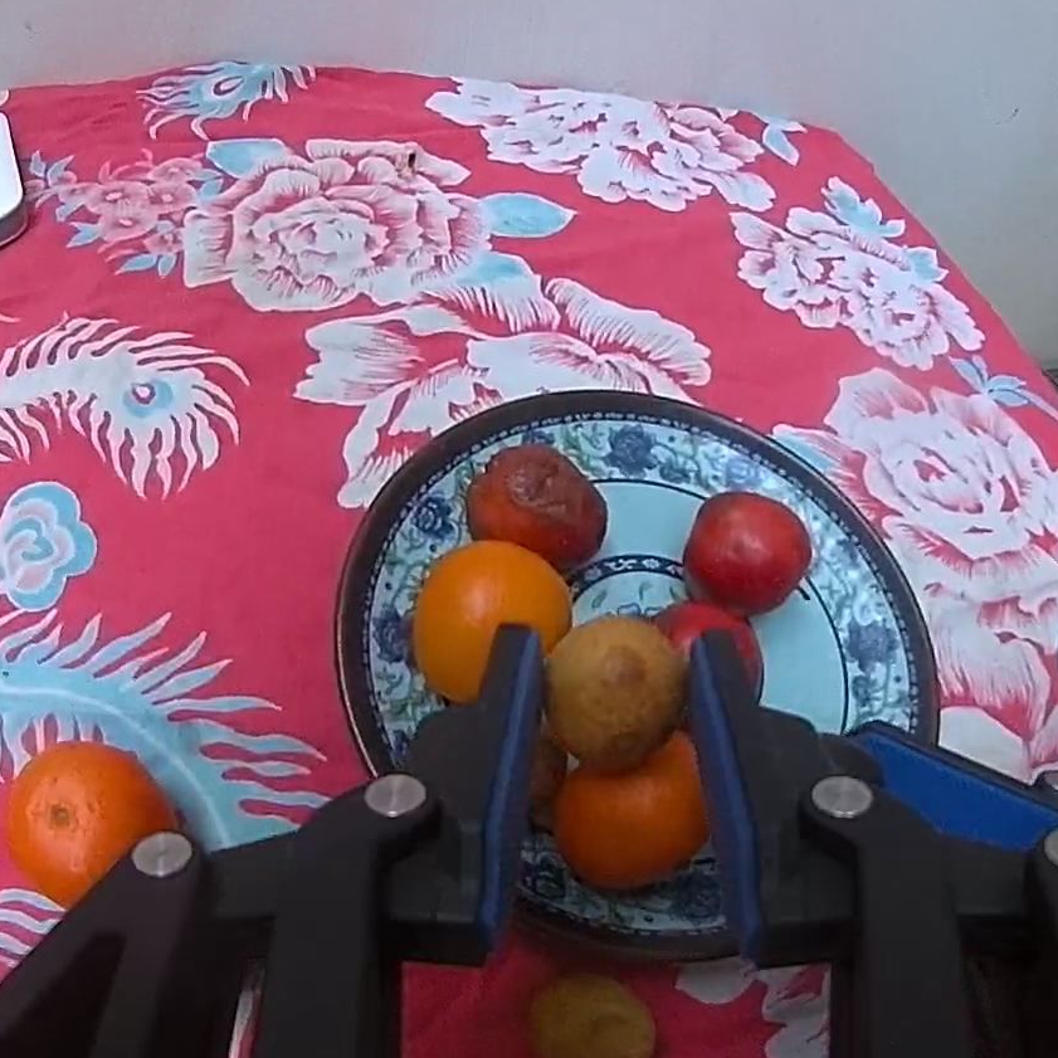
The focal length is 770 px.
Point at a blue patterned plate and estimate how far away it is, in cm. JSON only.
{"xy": [873, 586], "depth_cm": 20.4}
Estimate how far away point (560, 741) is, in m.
0.13
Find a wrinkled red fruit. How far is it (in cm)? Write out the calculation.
Position in the image: (536, 501)
Edges: (473, 476), (605, 531)
Apparent size = √((605 − 473)² + (531 − 476)²) = 143 px
Real size ≈ 3.2 cm
Distance from the camera = focal length × real size ÷ apparent size = 770 × 3.2 ÷ 143 = 17.2 cm
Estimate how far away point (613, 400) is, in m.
0.22
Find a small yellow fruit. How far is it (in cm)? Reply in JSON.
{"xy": [593, 1029], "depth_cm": 11.0}
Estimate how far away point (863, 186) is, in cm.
41.7
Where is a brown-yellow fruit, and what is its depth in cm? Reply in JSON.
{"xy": [615, 690], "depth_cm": 12.2}
